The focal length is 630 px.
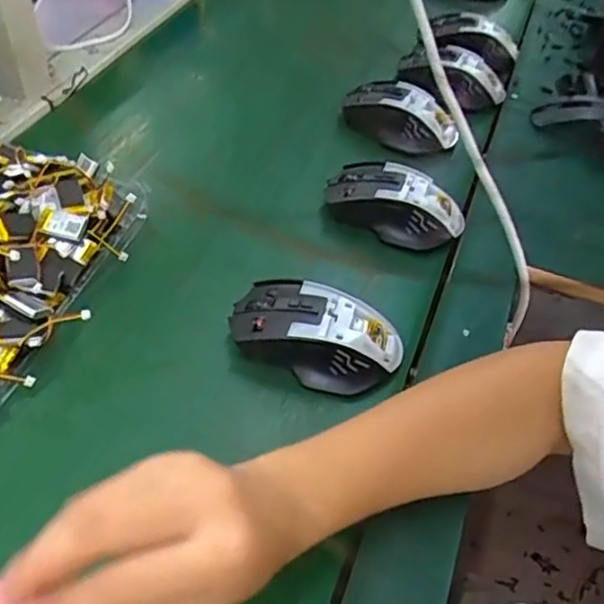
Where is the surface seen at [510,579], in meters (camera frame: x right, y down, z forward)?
(0.362, 0.481, 1.088)

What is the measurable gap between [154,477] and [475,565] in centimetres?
101.6

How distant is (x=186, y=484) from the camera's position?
232 millimetres

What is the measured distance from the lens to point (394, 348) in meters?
0.427

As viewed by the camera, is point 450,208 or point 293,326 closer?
point 293,326

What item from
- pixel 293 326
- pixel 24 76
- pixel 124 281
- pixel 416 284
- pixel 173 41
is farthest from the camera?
pixel 173 41

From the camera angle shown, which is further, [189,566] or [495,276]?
[495,276]

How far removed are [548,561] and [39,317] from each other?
1.034 metres

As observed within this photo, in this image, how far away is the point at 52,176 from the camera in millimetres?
495

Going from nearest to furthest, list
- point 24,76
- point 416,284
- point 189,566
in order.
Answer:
1. point 189,566
2. point 416,284
3. point 24,76

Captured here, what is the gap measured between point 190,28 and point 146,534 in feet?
3.094

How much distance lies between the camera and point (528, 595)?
1.080 m

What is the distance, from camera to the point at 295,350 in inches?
15.95

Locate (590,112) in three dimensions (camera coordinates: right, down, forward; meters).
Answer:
(0.278, -0.182, 0.605)

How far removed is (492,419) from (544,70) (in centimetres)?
50.4

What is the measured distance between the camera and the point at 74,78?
2.097ft

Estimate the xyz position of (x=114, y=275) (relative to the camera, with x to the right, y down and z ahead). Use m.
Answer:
(-0.138, -0.020, 0.463)

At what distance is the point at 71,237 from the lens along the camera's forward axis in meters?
0.451

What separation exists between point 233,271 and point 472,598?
1.088 feet

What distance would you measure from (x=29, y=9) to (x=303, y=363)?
410mm

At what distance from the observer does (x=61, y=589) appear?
0.705ft

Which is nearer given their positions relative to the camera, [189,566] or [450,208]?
[189,566]

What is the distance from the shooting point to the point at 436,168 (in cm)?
54.3
